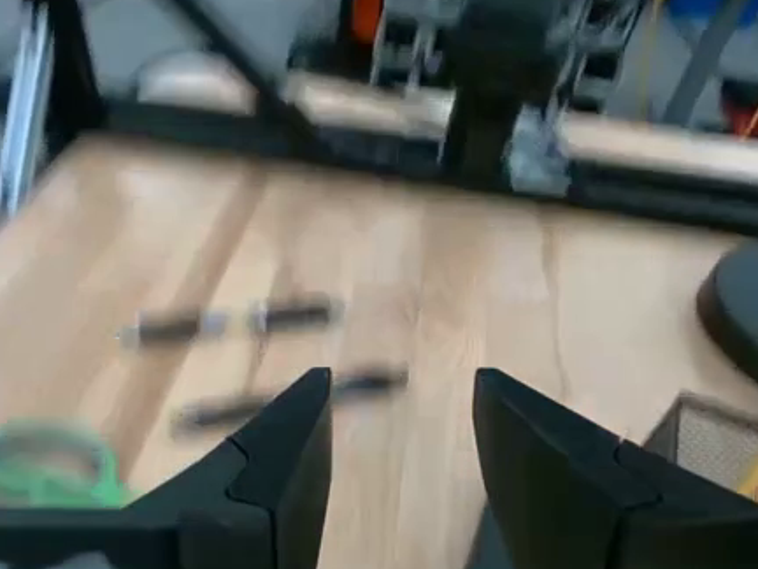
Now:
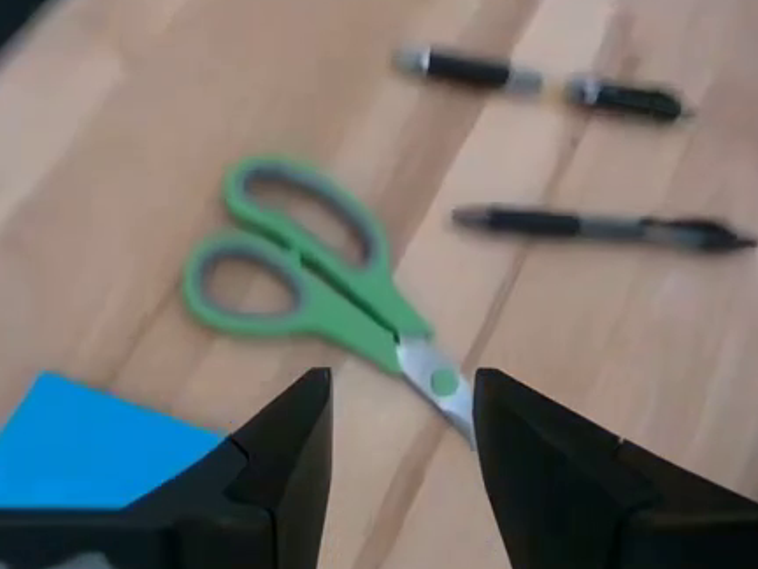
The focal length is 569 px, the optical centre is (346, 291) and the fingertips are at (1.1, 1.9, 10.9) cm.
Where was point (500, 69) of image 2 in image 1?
[194, 320]
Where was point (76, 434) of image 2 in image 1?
out of view
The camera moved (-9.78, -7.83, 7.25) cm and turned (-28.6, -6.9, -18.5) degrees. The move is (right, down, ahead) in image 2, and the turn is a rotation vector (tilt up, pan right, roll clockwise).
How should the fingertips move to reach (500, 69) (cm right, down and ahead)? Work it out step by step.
Match in image 1: (194, 320)
Lens distortion: small
With the camera's turn undone = (194, 320) rotated by (28.6, 6.9, 18.5) degrees = (299, -21)
Parallax in x = 299 − 500 = -201 px
Pixels from centre = 299 − 346 = -47 px
Depth = (focal length × move right − pixels from centre × move ahead) ÷ parallax = (569 × (-9.78) − (-47) × 7.25) ÷ (-201) = (-5564.82 − (-340.75)) ÷ (-201) = -5224.07 ÷ (-201) = 26.0 cm
Right of the camera = (x − centre x) × depth ÷ focal length = (500 − 346) × 26.0 ÷ 569 = 7.0 cm
Down from the camera = (y − centre y) × depth ÷ focal length = (69 − 291) × 26.0 ÷ 569 = -10.1 cm
Offset = (right, down, depth) − fingertips = (7.0, -10.1, 26.0) − (1.1, 1.9, 10.9) = (5.9, -12.0, 15.1) cm
Between the fingers? no
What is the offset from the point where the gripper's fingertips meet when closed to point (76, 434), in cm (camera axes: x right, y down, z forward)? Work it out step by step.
Match in image 1: out of view, so can't triangulate
Depth by eye ≈ 19.1 cm
Right of the camera = (x − centre x) × depth ÷ focal length = (76 − 346) × 19.1 ÷ 569 = -9.1 cm
Down from the camera = (y − centre y) × depth ÷ focal length = (434 − 291) × 19.1 ÷ 569 = 4.8 cm
Offset = (right, down, depth) − fingertips = (-9.1, 4.8, 19.1) − (1.1, 1.9, 10.9) = (-10.2, 2.9, 8.2) cm
Between the fingers? no
